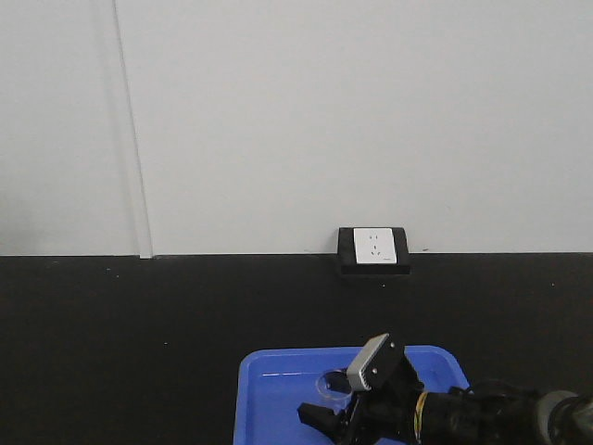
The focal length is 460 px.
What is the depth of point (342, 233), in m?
1.019
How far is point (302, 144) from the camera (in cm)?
94.4
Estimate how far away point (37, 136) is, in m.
0.927
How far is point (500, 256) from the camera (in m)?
1.059
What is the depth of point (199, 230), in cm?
102.1
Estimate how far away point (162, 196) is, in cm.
98.7
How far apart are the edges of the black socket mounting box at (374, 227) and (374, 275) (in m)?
0.110
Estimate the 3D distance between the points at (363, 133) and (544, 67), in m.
0.367
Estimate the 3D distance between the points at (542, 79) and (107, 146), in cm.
88.9
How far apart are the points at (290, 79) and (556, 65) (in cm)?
51.6
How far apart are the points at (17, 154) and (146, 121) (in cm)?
28.2
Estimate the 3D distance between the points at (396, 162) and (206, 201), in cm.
41.7
